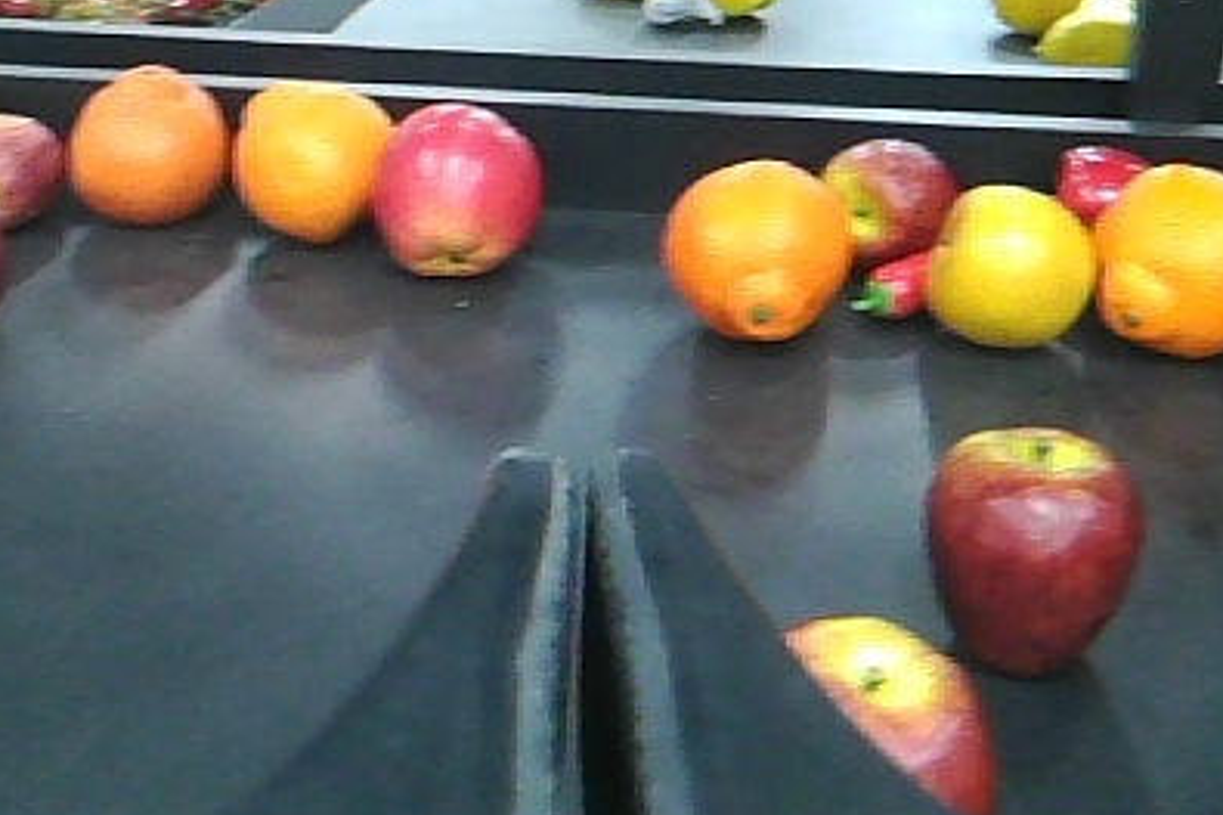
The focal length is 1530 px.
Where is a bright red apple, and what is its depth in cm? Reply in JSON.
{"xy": [456, 193], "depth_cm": 83.0}
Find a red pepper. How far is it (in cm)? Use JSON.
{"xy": [1097, 171], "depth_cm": 84.1}
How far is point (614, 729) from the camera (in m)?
0.092
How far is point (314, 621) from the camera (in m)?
0.573
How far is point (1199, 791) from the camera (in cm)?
48.9
